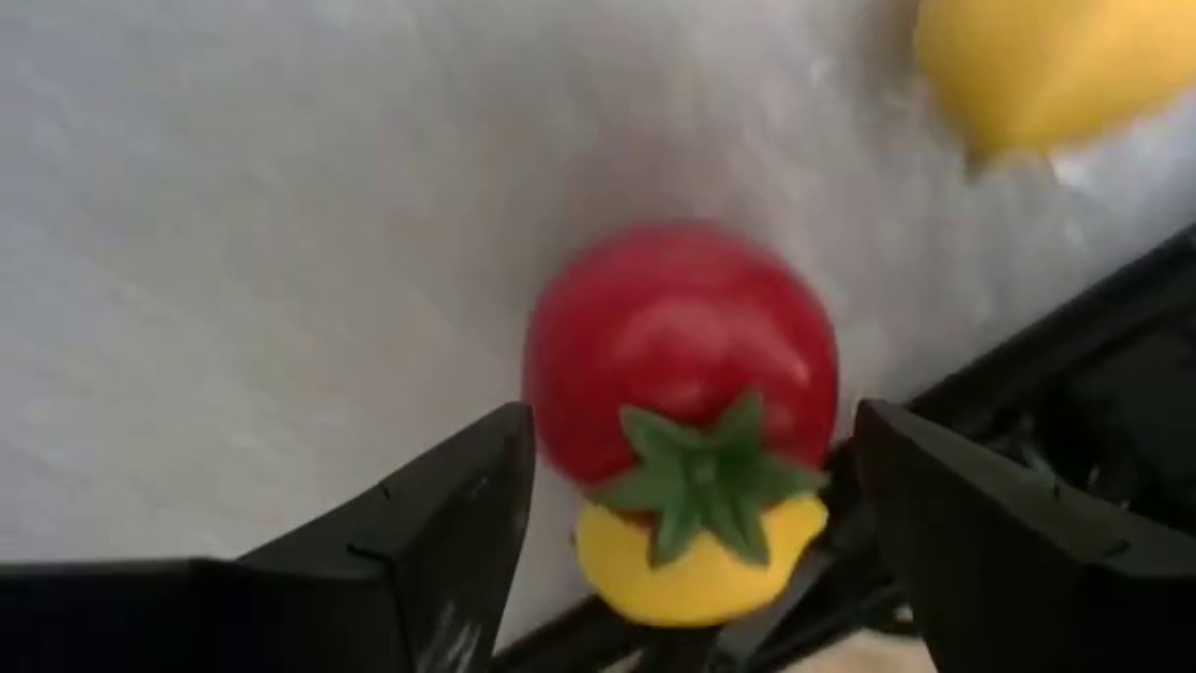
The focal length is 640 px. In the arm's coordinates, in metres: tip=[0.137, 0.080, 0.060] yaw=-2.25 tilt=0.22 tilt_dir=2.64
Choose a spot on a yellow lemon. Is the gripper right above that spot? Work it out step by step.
Yellow lemon: at (1073, 46)
Where the gripper would land: (692, 398)
Error right in the image ≈ 0.060 m
Error up in the image ≈ 0.058 m
Image right, in the arm's axes = (cos(yaw), sin(yaw)) = (cos(-2.25), sin(-2.25)) = (-0.628, -0.778)
Image up, in the arm's axes = (-sin(yaw), cos(yaw)) = (0.778, -0.628)
Move = error right × image right + error up × image up = 0.060 × (-0.628, -0.778) + 0.058 × (0.778, -0.628) = (0.007, -0.083) m
New position = tip + move = (0.137, 0.080) + (0.007, -0.083) = (0.144, -0.003) m
Distance to move = √(0.007² + (-0.083)²) = 0.083 m
Lined up (within 0.02 m)? 0.083 ≥ 0.02, so no
